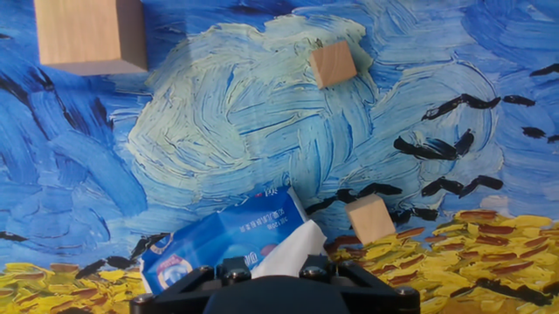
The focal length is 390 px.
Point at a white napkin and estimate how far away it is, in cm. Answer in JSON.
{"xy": [303, 243], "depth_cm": 28.5}
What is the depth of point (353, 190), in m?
0.355
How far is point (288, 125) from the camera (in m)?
0.350
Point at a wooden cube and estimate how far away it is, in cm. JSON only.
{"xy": [90, 30], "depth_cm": 28.7}
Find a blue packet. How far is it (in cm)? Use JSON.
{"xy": [243, 230], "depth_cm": 31.6}
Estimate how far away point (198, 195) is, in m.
0.352
